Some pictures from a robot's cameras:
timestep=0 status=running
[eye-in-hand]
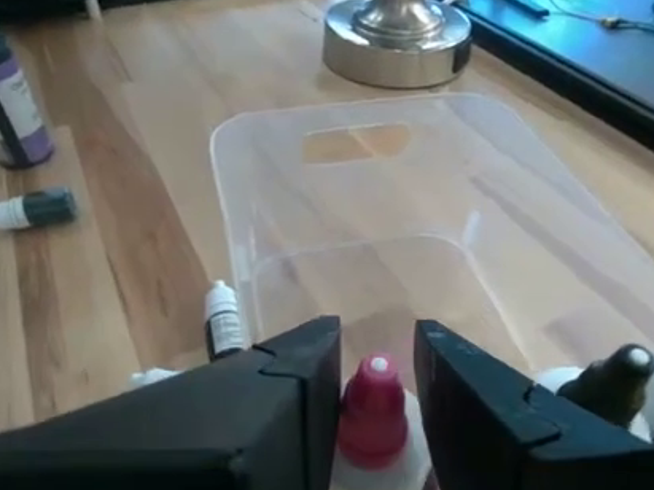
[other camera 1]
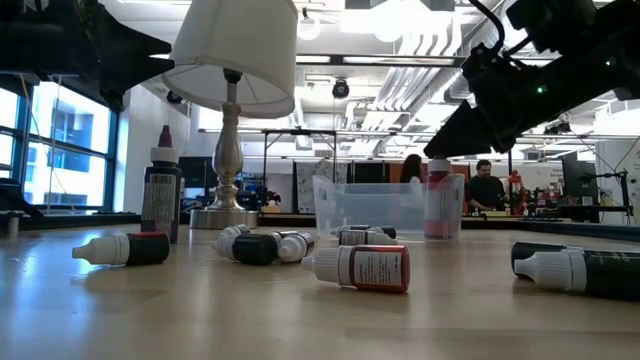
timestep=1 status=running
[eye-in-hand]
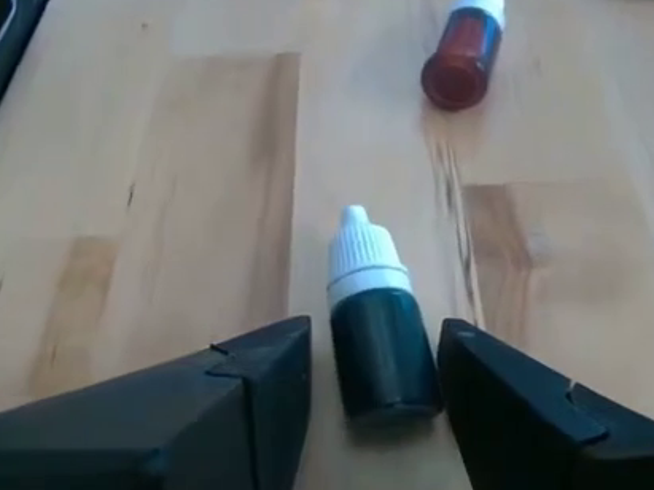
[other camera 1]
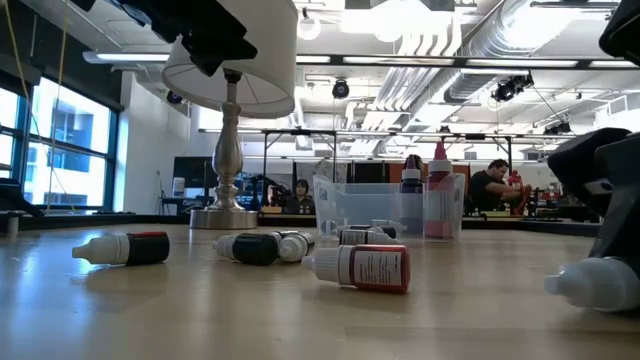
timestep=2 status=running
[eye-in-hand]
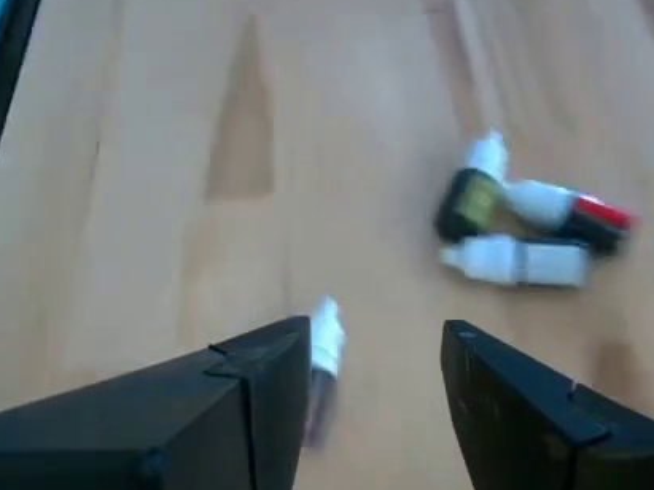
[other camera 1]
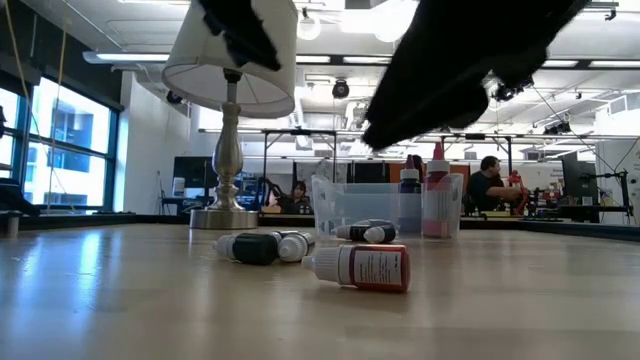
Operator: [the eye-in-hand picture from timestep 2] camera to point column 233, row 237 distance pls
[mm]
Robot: ~210 mm
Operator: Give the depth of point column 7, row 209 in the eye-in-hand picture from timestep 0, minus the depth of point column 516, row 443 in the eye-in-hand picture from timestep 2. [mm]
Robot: 209 mm
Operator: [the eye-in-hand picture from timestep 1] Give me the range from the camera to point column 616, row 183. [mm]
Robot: ~120 mm
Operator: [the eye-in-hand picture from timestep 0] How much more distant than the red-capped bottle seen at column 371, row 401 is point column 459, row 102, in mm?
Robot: ~315 mm
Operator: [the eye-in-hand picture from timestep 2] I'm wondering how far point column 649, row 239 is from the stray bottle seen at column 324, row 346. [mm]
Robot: ~129 mm
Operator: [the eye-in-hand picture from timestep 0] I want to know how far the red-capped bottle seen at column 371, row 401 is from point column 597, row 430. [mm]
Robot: ~37 mm
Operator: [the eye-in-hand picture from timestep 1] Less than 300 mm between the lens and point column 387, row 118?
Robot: yes
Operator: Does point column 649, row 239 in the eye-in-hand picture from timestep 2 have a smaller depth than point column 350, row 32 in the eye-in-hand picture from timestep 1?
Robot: no
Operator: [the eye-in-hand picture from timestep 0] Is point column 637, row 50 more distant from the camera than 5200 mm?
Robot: no
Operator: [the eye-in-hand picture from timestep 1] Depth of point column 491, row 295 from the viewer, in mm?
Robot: ~108 mm
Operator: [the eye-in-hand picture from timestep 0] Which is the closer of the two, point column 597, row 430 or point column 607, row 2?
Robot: point column 597, row 430
